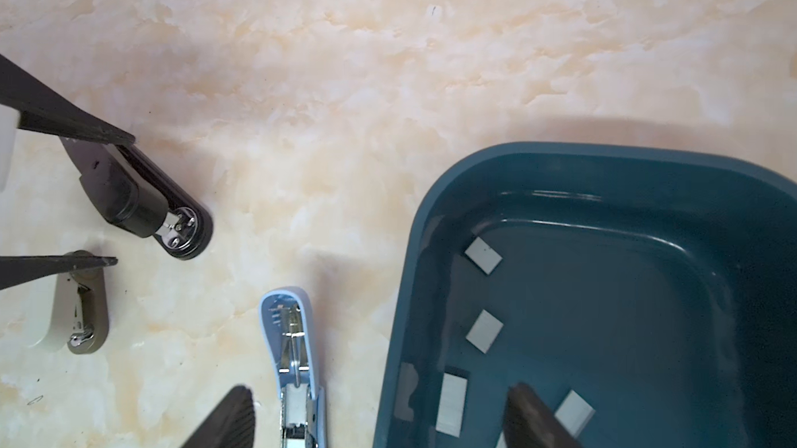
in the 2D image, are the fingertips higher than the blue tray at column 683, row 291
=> no
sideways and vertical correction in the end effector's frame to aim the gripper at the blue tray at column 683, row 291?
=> right: 15.7 centimeters, then down: 4.4 centimeters
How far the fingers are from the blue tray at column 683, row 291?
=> ~18.5 centimeters
